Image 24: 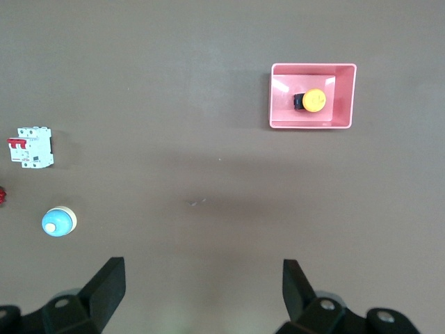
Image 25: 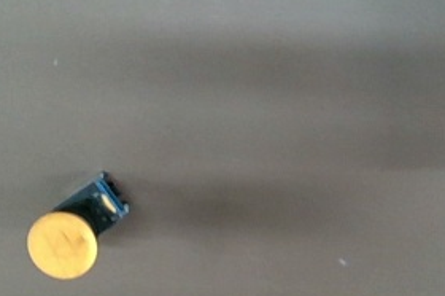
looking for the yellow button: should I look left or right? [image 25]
left
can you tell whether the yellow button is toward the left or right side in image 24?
right
